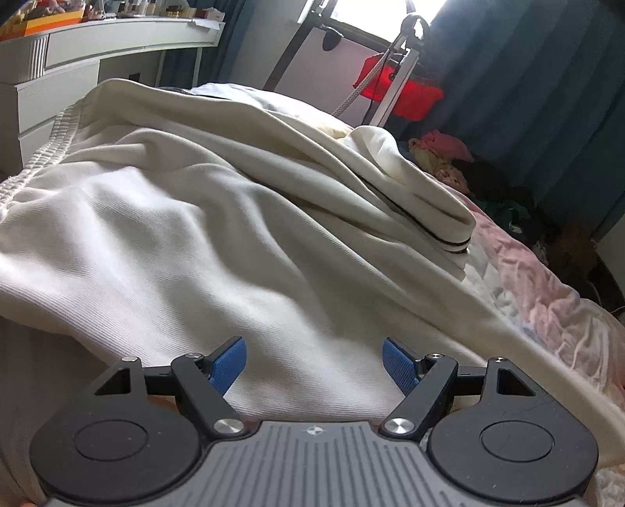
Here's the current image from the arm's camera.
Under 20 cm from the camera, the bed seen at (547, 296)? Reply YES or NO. NO.
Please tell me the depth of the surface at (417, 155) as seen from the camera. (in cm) About 116.9 cm.
